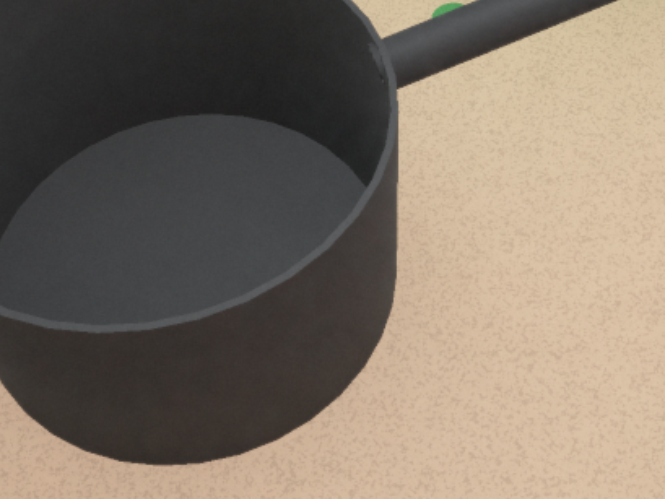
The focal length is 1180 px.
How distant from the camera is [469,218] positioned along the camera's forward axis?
562 mm

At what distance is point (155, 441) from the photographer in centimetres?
48.0

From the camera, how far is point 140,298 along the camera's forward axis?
54.4cm

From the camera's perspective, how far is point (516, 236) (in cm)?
55.5

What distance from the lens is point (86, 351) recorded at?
1.372ft

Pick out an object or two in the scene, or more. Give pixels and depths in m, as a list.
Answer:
- pot [199,174]: 0.583 m

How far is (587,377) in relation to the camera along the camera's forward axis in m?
0.511

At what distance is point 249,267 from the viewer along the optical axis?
55.0cm

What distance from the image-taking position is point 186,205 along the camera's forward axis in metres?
0.572
